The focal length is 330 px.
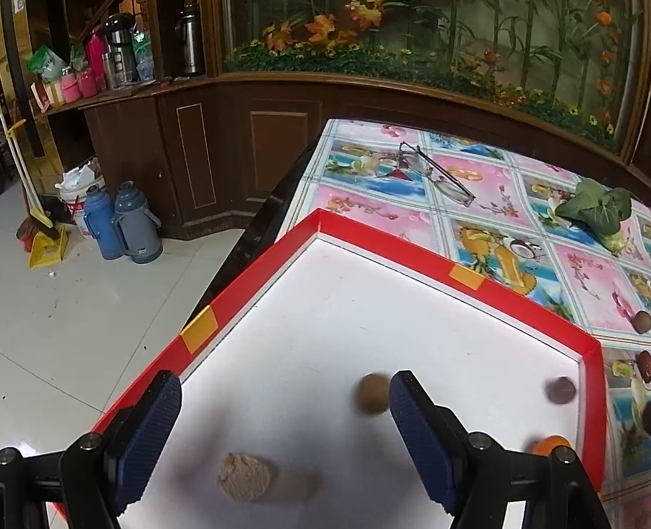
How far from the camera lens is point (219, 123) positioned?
115.3 centimetres

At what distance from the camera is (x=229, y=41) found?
988 mm

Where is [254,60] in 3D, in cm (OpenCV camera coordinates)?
(-23.4, -75.8, 101.9)

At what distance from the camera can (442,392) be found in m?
0.17

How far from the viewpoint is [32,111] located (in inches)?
38.01

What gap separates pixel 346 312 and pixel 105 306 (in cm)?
127.7

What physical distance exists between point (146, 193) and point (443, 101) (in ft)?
4.03

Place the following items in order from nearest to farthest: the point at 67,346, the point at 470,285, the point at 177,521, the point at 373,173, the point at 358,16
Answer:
the point at 177,521 < the point at 470,285 < the point at 373,173 < the point at 358,16 < the point at 67,346

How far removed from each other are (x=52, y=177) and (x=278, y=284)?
189.4 cm

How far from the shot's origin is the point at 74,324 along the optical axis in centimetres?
101.4

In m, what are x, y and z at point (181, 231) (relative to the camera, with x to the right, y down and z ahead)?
(-0.633, -0.155, 1.349)

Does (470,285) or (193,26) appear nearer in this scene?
(470,285)

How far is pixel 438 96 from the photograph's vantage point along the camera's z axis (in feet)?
3.17

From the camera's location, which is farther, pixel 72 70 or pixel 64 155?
pixel 64 155

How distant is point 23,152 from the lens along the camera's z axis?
115.4cm

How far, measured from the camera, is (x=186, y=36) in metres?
0.98

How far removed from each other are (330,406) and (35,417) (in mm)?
1222
